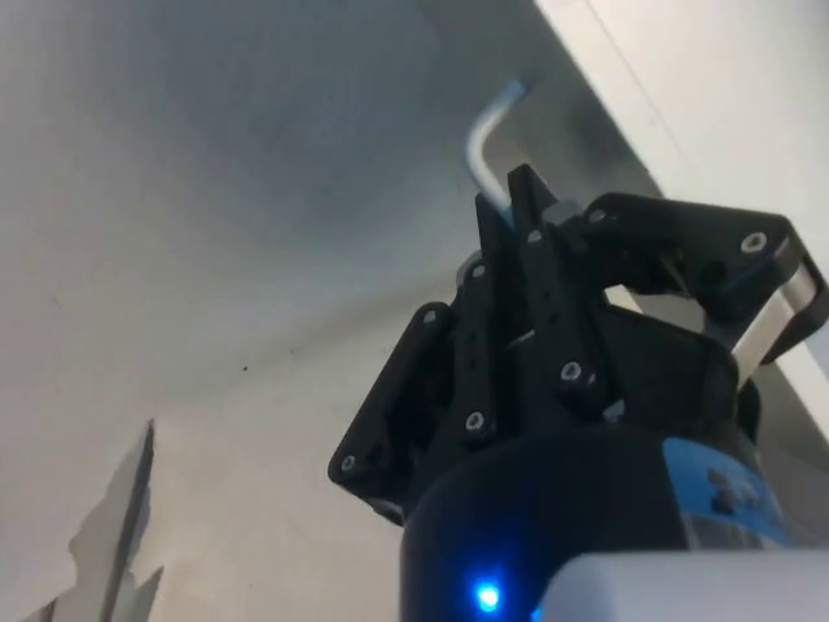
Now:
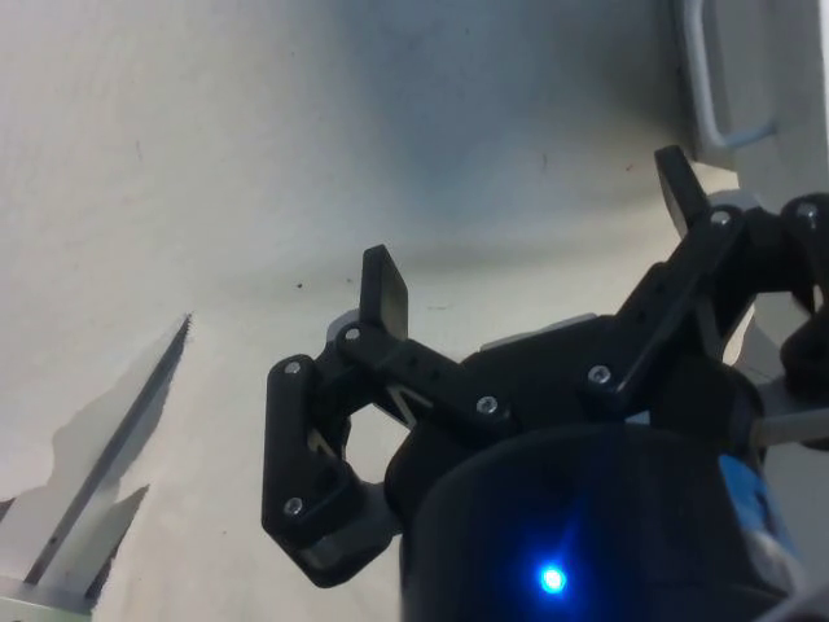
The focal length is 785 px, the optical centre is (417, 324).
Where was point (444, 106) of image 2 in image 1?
[331, 172]
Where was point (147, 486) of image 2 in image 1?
[161, 568]
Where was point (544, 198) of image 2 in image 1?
[468, 221]
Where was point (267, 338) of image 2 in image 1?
[230, 421]
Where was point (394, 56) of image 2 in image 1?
[263, 145]
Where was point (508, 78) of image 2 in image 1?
[389, 125]
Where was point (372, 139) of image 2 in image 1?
[269, 223]
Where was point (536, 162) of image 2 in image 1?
[447, 191]
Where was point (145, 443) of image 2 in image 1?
[149, 534]
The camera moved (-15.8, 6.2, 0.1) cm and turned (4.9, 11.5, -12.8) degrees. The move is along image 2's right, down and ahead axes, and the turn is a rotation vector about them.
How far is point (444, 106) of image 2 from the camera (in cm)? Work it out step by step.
Same point in image 1: (331, 172)
Lens distortion: small
Corrected for the turn = (331, 172) rotated by (-4.9, -11.5, 12.8) degrees = (199, 202)
Shift in x = 199 - 444 = -245 px
Pixels from centre = 199 - 417 = -218 px
Depth = (focal length * move right - pixels from centre * move ahead) / shift = (785 * (-15.8) - (-218) * 0.1) / (-245) = (-12403 - (-21.8)) / (-245) = -12381.2 / (-245) = 50.5 cm
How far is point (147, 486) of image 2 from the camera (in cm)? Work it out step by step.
Same point in image 1: (161, 568)
Lens distortion: small
Corrected for the turn = (161, 568) rotated by (-4.9, -11.5, 12.8) degrees = (-103, 582)
Shift in x = -103 - 147 = -250 px
Pixels from centre = -103 - 417 = -520 px
Depth = (focal length * move right - pixels from centre * move ahead) / shift = (785 * (-15.8) - (-520) * 0.1) / (-250) = (-12403 - (-52)) / (-250) = -12351 / (-250) = 49.4 cm
